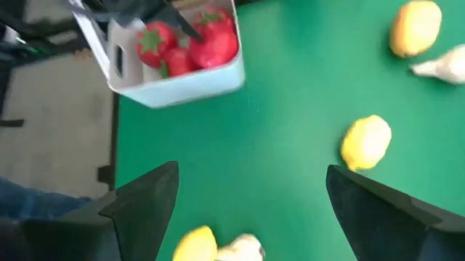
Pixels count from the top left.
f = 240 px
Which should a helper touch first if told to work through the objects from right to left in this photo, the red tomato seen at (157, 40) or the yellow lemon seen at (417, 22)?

the yellow lemon

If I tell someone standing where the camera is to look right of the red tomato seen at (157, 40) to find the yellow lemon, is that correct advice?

yes

